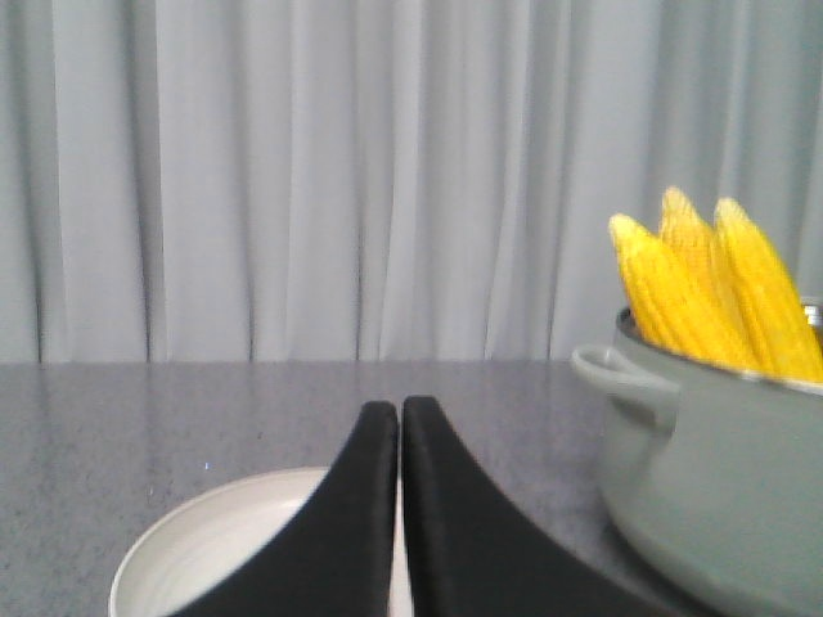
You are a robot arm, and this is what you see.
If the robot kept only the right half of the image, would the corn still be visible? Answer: Yes
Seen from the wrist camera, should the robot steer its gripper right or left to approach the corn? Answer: Right
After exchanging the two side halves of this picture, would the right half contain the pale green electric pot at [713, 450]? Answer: No
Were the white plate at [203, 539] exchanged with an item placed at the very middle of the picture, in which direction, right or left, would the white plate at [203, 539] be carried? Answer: Right
